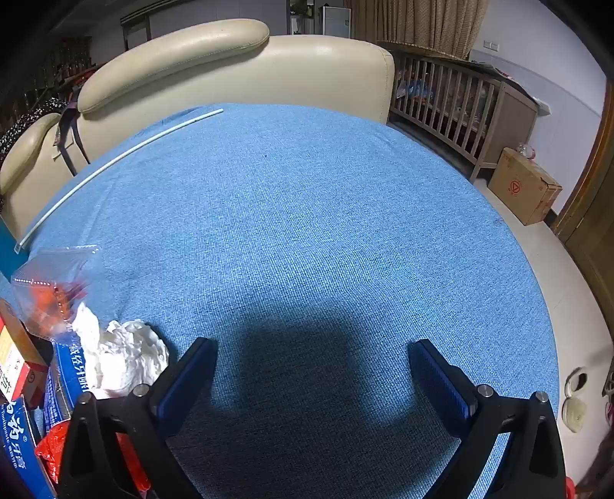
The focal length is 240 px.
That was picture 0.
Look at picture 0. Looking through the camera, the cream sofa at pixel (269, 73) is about 39.7 centimetres away.
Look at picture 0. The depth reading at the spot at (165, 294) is 13.1 centimetres.
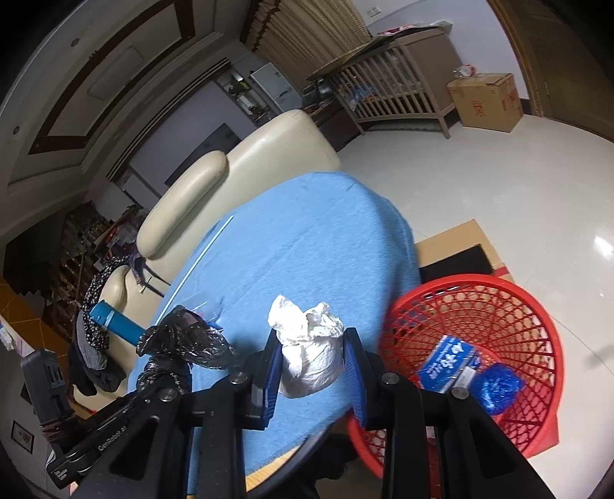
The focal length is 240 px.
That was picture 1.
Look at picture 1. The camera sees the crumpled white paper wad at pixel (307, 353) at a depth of 10.3 centimetres.
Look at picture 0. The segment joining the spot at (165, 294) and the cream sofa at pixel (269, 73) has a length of 54.1 centimetres.
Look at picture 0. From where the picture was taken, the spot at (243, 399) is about 9.7 centimetres away.
